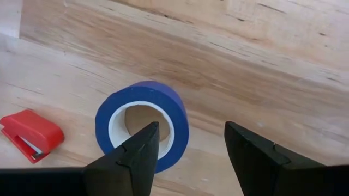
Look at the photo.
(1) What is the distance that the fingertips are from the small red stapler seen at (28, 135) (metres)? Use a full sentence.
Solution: The small red stapler seen at (28, 135) lies roughly 0.125 metres from the fingertips.
